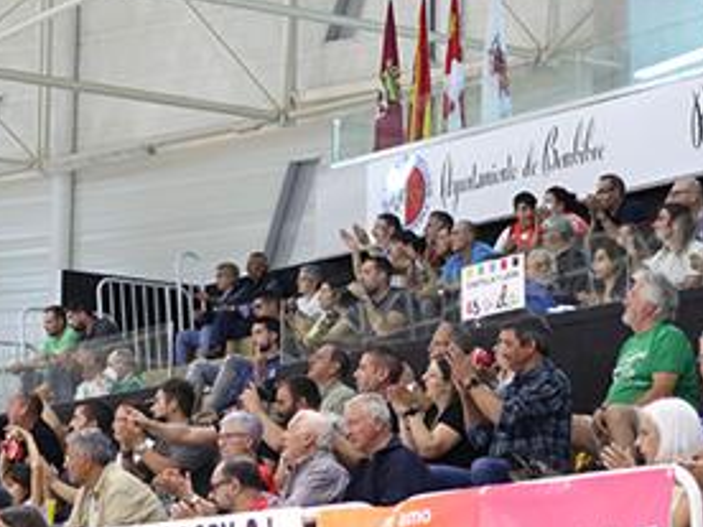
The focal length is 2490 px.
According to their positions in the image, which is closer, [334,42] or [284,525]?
[284,525]

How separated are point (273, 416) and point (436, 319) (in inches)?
106

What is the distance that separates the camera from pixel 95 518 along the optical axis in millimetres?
10522

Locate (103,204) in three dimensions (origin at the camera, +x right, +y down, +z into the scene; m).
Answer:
(-3.12, -0.74, 31.16)

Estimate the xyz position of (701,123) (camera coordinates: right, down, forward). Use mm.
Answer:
(2505, -1002, 17946)

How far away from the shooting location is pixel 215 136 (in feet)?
99.0

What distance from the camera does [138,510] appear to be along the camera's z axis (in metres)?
10.4

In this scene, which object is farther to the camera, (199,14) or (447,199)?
(199,14)

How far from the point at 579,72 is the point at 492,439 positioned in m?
8.81

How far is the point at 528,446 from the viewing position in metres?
10.3

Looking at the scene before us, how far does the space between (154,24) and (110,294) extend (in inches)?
223

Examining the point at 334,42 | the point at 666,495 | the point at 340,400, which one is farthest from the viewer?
the point at 334,42

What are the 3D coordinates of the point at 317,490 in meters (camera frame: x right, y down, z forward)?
(-0.13, 0.84, 9.18)

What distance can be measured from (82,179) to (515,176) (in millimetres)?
12935

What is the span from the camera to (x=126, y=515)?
34.2 ft

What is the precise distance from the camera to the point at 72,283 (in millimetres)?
26382

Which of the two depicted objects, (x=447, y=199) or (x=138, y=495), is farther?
(x=447, y=199)

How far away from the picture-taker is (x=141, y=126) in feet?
102

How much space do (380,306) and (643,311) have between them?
18.0 feet

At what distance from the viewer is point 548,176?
19.1 meters

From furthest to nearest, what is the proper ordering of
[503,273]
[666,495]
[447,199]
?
[447,199] → [503,273] → [666,495]

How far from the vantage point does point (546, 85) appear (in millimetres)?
19598

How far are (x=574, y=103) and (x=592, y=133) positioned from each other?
0.40 meters
